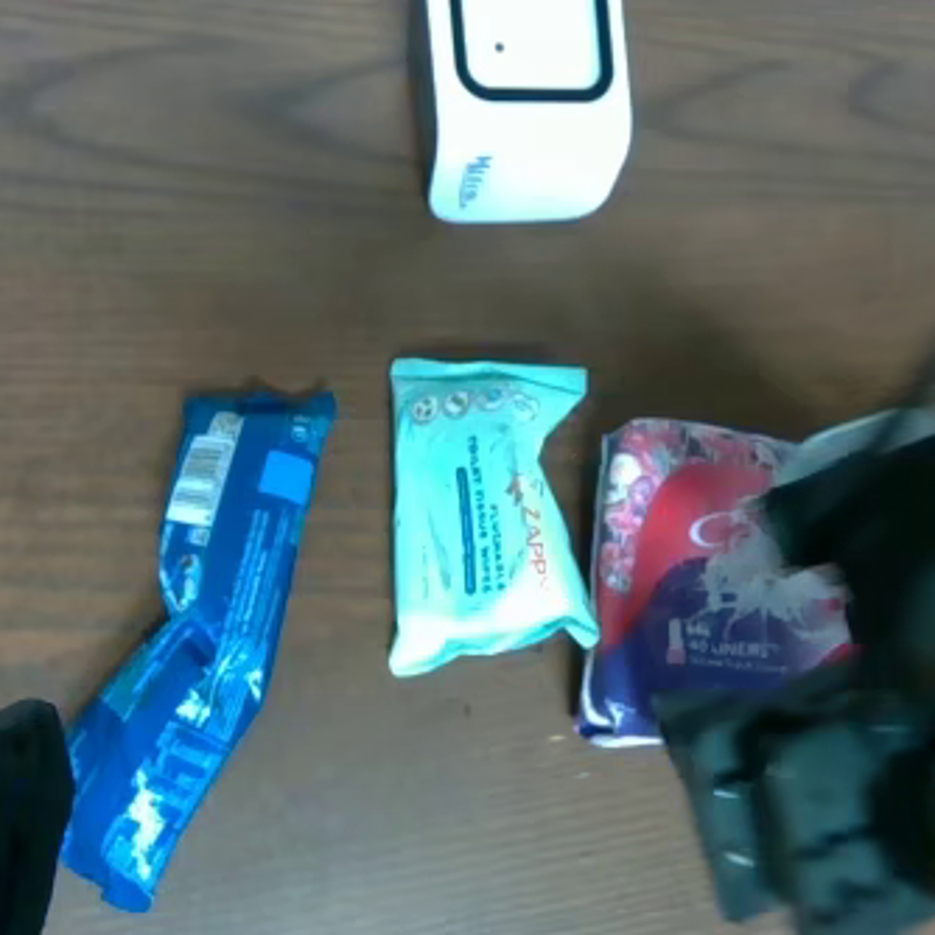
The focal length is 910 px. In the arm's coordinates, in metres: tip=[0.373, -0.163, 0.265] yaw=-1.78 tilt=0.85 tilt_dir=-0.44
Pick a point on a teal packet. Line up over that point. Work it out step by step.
Teal packet: at (494, 589)
Where the gripper would land: (306, 773)
Gap right in the picture ≈ 0.062 m
Gap up in the picture ≈ 0.065 m
Picture right, in the arm's axes = (cos(yaw), sin(yaw)) = (cos(-1.78), sin(-1.78)) = (-0.208, -0.978)
Picture up, in the arm's axes = (-sin(yaw), cos(yaw)) = (0.978, -0.208)
Move = gap right × picture right + gap up × picture up = 0.062 × (-0.208, -0.978) + 0.065 × (0.978, -0.208) = (0.051, -0.074) m
New position = tip + move = (0.373, -0.163) + (0.051, -0.074) = (0.424, -0.237) m
Distance to move = √(0.051² + (-0.074)²) = 0.090 m
Lined up before the move (within 0.02 m)? 0.090 ≥ 0.02, so no
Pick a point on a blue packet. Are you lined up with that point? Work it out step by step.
Blue packet: at (158, 734)
Where the gripper would land: (306, 773)
Gap right in the picture ≈ -0.053 m
Gap up in the picture ≈ 0.011 m
Picture right, in the arm's axes = (cos(yaw), sin(yaw)) = (cos(-1.78), sin(-1.78)) = (-0.208, -0.978)
Picture up, in the arm's axes = (-sin(yaw), cos(yaw)) = (0.978, -0.208)
Move = gap right × picture right + gap up × picture up = -0.053 × (-0.208, -0.978) + 0.011 × (0.978, -0.208) = (0.022, 0.050) m
New position = tip + move = (0.373, -0.163) + (0.022, 0.050) = (0.395, -0.113) m
Distance to move = √(0.022² + 0.050²) = 0.055 m
Lined up (within 0.02 m)? 0.055 ≥ 0.02, so no
